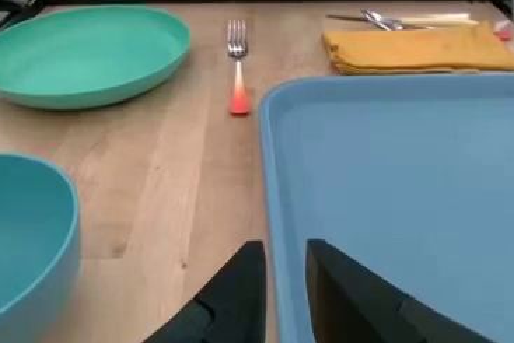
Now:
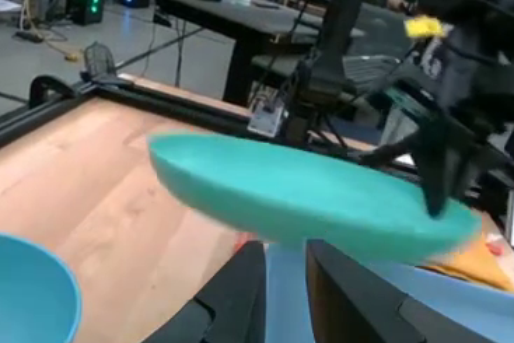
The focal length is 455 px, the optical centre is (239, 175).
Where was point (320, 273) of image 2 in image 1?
on the gripper
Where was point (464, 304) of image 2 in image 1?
[478, 96]
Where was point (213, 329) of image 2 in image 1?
on the gripper
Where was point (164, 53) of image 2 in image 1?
out of view
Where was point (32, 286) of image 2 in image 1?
[29, 193]
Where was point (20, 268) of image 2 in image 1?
[10, 179]
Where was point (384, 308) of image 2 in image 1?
on the gripper
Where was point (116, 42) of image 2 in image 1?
out of view
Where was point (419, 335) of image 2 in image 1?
on the gripper
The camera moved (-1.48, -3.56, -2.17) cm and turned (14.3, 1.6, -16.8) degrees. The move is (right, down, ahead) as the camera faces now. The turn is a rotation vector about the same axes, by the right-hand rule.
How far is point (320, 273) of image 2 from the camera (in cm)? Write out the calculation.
Same point in image 1: it moves with the camera, so can't triangulate
Estimated depth ≈ 9.1 cm
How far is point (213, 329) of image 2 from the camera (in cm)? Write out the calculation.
Same point in image 1: it moves with the camera, so can't triangulate
Estimated depth ≈ 6.4 cm
